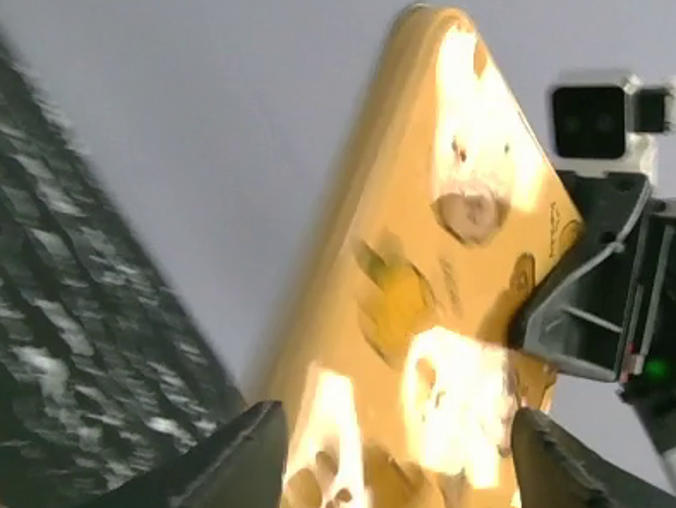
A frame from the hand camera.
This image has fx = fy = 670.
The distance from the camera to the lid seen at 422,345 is 0.210m.
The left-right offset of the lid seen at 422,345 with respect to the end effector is 0.006m to the right.
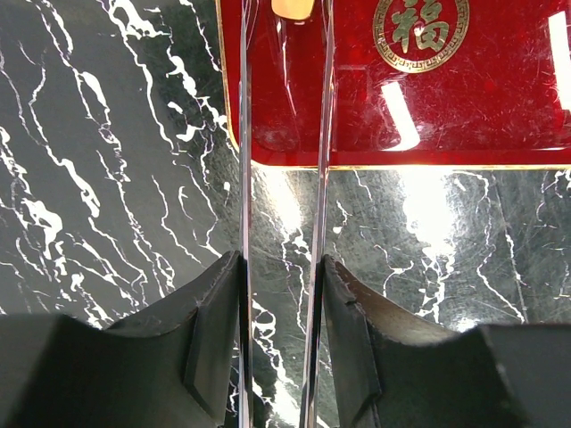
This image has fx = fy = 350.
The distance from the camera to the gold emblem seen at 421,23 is 0.207m.
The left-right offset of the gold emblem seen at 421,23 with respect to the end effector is 0.082m to the right.
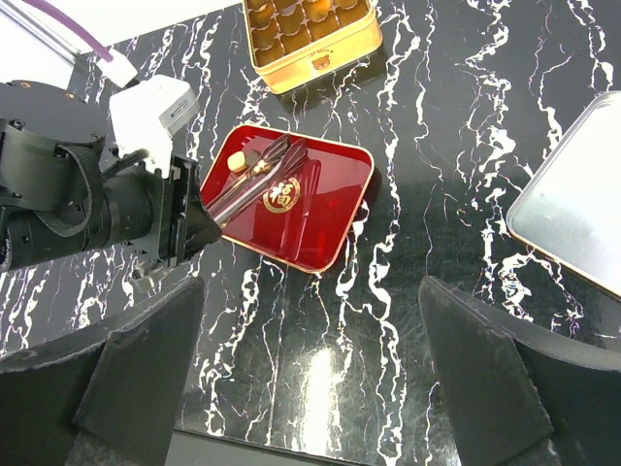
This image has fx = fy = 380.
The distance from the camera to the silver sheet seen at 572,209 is 0.376m.
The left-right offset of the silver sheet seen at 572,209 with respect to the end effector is 0.261m to the right.
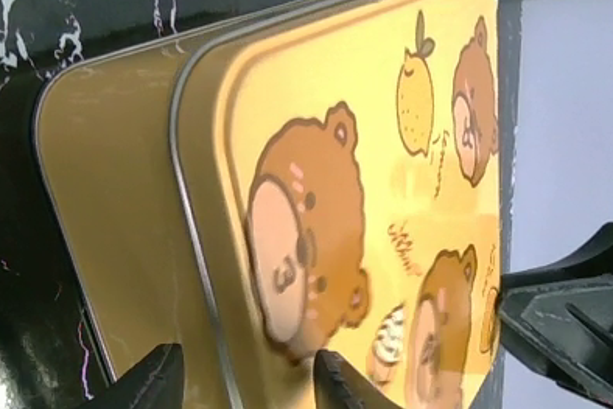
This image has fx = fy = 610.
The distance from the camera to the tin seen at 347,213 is 0.157m.
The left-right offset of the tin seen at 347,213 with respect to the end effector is 0.025m to the right.
